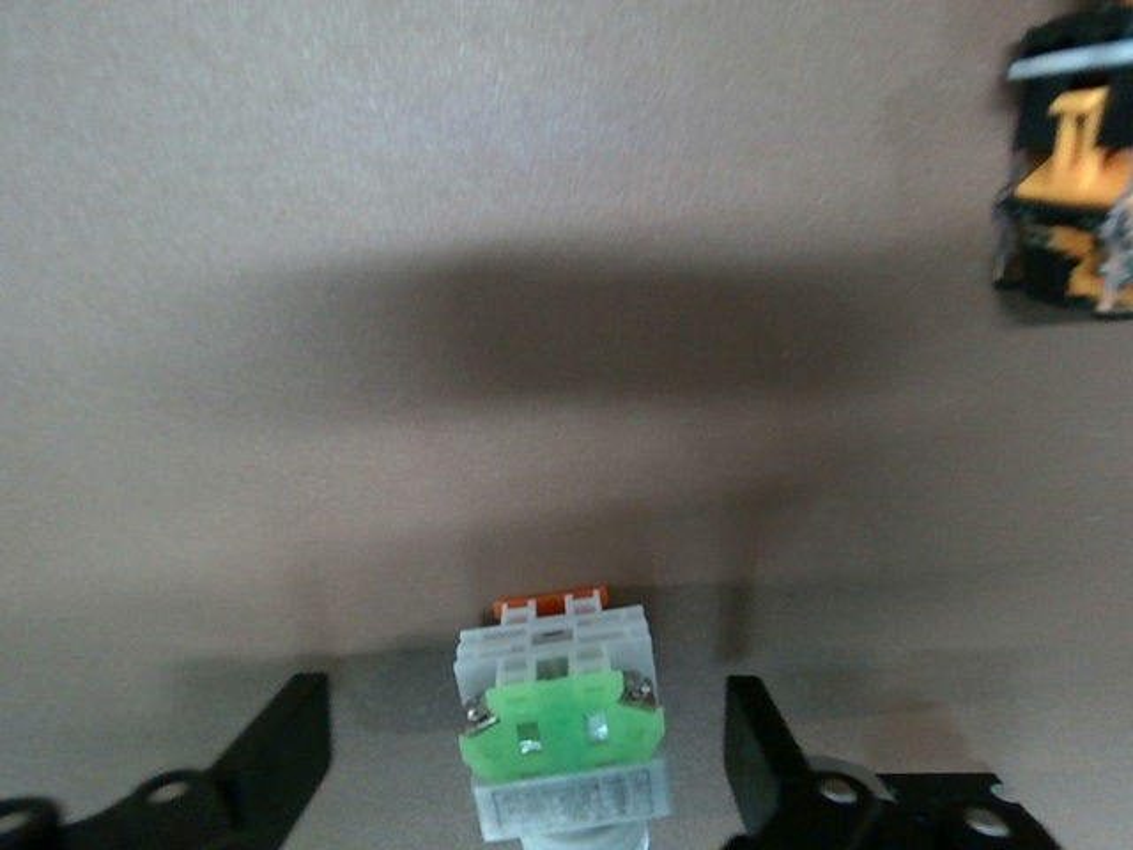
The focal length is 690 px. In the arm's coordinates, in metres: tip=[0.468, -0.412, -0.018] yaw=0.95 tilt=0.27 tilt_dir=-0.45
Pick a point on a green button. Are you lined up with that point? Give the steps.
Green button: pixel (558, 744)
Going straight down, the gripper lands at: (528, 692)
Error right in the picture ≈ 0.006 m
Error up in the picture ≈ 0.015 m (measured parallel to the ground, though from here the point appears below the landing spot)
Picture right, in the arm's axes = (cos(yaw), sin(yaw)) = (cos(0.95), sin(0.95)) = (0.582, 0.813)
Picture up, in the arm's axes = (-sin(yaw), cos(yaw)) = (-0.813, 0.582)
Move = error right × picture right + error up × picture up = 0.006 × (0.582, 0.813) + 0.015 × (-0.813, 0.582) = (-0.009, 0.014) m
Target = tip + move = (0.468, -0.412) + (-0.009, 0.014) = (0.459, -0.398) m
Length of the move = √((-0.009)² + 0.014²) = 0.017 m
Lined up (within 0.02 m)? 0.017 < 0.02, so yes
